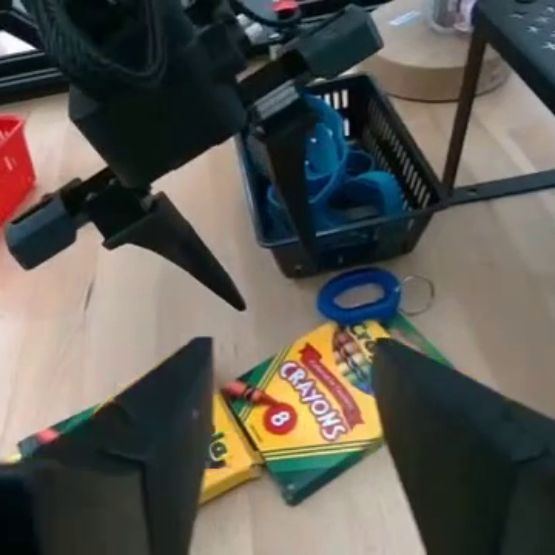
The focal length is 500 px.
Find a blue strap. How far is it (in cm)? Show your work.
Position in the image: (380, 309)
Endpoints: (318, 296), (400, 296)
Size in pixels = 400 - 318 = 82 px
Physical size ≈ 4.8 cm
Depth = focal length × physical size / size in pixels = 500 × 4.8 / 82 = 29.3 cm
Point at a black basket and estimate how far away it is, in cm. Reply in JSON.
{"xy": [375, 239], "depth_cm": 30.6}
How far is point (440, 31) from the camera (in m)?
0.434
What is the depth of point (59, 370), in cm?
31.2
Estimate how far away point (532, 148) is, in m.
0.380
